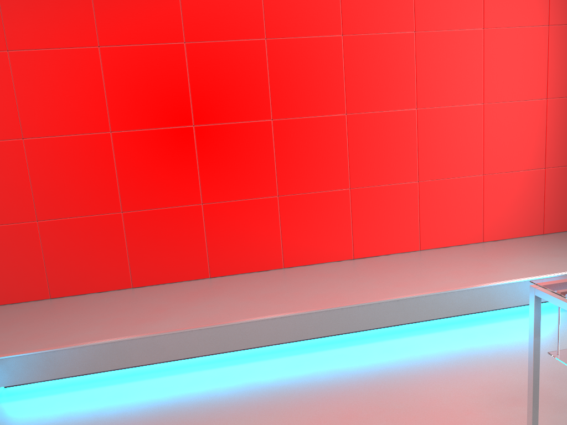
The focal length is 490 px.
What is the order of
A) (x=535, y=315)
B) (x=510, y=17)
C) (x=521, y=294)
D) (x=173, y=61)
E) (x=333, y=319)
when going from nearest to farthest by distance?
(x=535, y=315) < (x=333, y=319) < (x=521, y=294) < (x=173, y=61) < (x=510, y=17)

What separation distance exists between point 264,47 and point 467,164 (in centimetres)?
163

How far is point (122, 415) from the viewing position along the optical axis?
7.22 feet

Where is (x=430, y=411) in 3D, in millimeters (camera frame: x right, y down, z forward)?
(617, 838, 2061)

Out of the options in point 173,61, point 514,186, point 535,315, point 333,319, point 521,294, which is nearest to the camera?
point 535,315

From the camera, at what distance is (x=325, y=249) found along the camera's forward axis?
3.38 m

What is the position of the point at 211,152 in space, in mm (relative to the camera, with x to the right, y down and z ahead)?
(-460, -382, 3123)

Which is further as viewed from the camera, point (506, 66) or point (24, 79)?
point (506, 66)

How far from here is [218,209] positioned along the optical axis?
10.5 ft

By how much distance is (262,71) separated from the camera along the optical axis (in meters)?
3.10

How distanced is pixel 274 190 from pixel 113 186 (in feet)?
3.33

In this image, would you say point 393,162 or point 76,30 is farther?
point 393,162

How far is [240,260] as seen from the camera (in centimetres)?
328

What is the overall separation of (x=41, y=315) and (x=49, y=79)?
137cm

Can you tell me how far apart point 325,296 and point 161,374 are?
968 mm

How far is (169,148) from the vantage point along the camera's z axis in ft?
10.1

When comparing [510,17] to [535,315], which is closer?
[535,315]

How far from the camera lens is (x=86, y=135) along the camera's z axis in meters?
2.97

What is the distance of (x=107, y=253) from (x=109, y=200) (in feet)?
1.11

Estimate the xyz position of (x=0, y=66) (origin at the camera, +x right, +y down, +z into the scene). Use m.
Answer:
(-1.62, -0.84, 2.81)

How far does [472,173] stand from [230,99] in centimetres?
178

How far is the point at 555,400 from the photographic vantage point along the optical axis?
2071mm

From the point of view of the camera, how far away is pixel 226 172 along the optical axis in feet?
10.4
